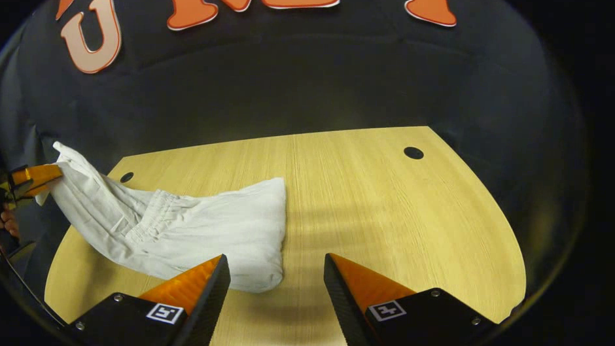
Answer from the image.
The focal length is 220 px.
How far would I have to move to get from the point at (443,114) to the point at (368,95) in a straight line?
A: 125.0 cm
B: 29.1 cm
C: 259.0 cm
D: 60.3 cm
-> B
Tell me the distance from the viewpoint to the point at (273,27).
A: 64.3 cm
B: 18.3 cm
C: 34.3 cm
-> C
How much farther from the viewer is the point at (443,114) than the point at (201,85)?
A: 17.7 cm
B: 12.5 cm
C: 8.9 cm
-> B
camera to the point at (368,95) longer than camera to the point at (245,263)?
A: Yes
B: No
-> A
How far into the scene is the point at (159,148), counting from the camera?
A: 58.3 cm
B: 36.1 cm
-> A
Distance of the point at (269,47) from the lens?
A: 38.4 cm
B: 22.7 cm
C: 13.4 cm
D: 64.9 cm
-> A
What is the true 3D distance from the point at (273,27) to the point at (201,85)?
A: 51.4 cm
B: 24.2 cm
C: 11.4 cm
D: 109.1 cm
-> B
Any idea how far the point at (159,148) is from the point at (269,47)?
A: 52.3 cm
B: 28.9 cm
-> A
